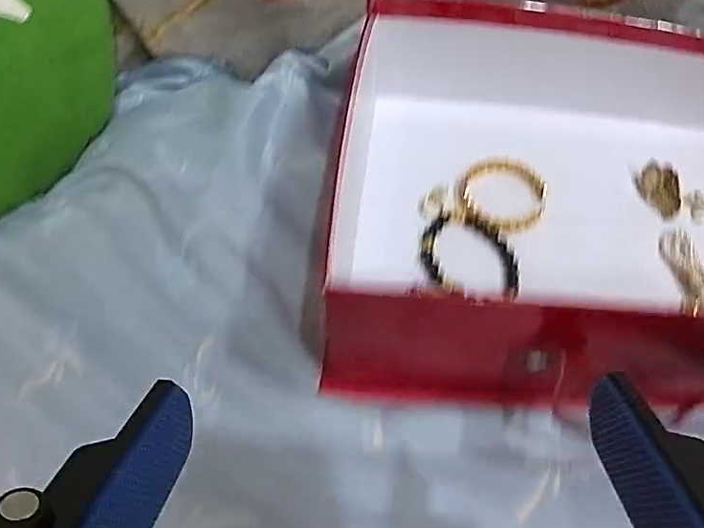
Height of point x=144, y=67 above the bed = 1.9 cm
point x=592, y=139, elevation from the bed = 2.0 cm
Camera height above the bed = 26.3 cm
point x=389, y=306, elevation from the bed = 7.7 cm
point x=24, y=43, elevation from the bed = 9.7 cm
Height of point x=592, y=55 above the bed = 7.8 cm
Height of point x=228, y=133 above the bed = 2.4 cm
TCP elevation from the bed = 14.8 cm
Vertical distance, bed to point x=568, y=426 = 0.0 cm
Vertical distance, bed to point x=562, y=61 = 6.9 cm
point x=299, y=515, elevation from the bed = 0.0 cm
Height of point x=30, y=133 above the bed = 4.2 cm
